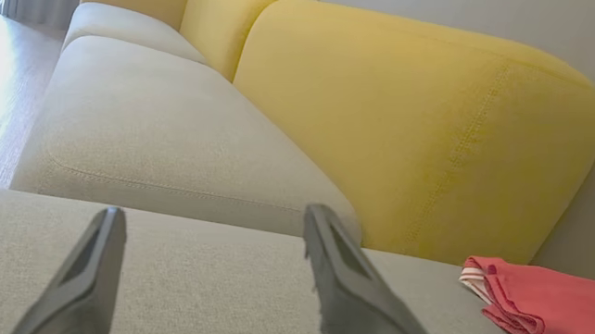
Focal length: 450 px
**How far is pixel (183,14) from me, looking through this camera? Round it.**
Approximately 9 ft.

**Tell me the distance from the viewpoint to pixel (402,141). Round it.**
The camera is 3 ft from pixel (402,141).

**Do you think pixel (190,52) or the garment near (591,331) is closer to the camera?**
The garment near (591,331) is closer to the camera.

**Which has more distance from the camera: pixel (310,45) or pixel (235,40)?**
pixel (235,40)

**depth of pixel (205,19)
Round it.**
I'd say 7 ft.

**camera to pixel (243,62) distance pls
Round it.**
About 5 ft from the camera.

